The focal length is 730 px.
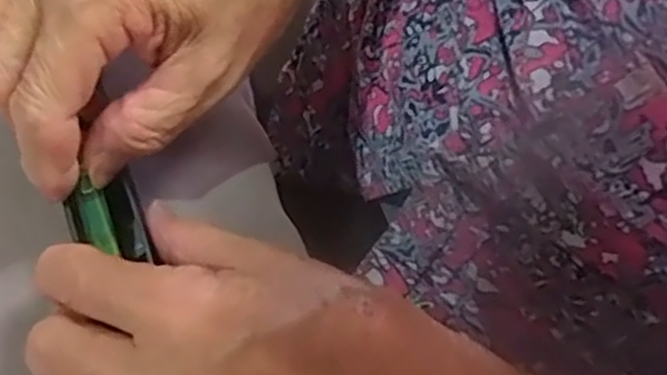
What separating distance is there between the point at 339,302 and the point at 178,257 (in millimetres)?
64

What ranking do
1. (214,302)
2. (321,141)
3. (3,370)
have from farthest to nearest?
(321,141)
(3,370)
(214,302)

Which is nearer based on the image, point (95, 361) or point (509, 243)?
point (95, 361)

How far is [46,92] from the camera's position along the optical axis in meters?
0.205

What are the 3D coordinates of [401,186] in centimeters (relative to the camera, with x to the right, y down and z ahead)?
(3.0, -0.1, 33.5)

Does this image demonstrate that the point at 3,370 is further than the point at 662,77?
Yes

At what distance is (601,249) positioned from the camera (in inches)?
10.79

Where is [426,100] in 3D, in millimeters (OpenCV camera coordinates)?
(40, -38, 322)

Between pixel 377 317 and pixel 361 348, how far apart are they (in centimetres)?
1.2

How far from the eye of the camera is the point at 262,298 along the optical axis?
0.202m

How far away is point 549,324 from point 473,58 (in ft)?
0.371

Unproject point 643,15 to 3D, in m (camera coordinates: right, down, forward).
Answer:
(0.094, -0.052, 0.229)

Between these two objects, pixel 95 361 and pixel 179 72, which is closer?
pixel 95 361

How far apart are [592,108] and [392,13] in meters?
0.157

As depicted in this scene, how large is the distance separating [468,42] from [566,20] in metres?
0.041

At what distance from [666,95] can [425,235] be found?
124 mm

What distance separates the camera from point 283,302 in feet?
0.669

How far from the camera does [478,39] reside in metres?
0.292

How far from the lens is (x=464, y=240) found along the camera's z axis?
1.034 feet

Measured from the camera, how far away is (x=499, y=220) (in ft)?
0.982

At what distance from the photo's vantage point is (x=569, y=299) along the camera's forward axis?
297mm

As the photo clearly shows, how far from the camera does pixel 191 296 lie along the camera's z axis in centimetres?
19.4

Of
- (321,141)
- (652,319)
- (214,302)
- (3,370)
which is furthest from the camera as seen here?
(321,141)
